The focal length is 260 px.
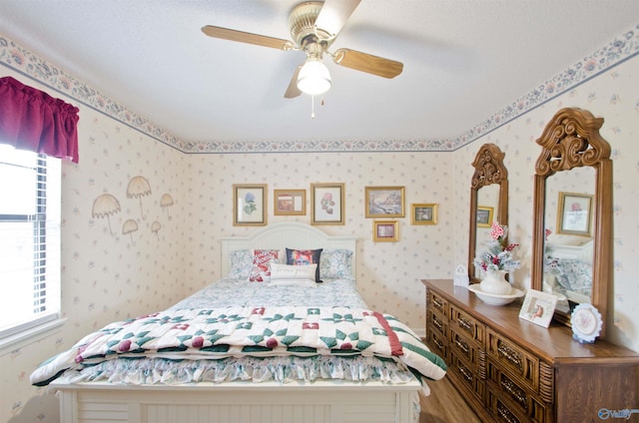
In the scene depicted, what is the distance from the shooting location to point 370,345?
1.39 metres

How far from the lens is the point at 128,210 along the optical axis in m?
2.40

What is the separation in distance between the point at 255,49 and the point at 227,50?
6.5 inches

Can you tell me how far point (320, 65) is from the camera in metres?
1.19

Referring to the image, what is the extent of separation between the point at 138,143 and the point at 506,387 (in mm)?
3568

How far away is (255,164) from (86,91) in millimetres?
1717

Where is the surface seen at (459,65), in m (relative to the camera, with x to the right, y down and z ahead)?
(0.91, -0.95, 1.69)

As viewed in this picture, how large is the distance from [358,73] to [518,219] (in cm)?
178

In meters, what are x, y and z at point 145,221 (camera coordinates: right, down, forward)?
(-1.77, 0.11, 2.63)

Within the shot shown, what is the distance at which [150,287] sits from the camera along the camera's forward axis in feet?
8.75

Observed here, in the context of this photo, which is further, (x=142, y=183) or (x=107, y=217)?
(x=142, y=183)

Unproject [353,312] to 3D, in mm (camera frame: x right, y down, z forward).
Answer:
(240, 707, 1811)

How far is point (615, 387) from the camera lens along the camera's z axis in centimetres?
130

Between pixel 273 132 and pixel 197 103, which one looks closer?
pixel 197 103

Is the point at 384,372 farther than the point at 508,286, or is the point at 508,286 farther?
the point at 508,286

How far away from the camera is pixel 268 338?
141 centimetres

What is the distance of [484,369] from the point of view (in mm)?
1857

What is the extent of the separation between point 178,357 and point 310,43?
5.80 feet

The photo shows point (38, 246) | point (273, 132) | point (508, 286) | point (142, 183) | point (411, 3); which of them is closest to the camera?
point (411, 3)

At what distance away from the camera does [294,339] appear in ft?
4.61

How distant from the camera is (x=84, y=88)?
1944mm

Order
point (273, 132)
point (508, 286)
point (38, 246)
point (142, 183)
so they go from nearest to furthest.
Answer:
point (38, 246), point (508, 286), point (142, 183), point (273, 132)

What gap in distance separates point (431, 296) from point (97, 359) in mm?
2730
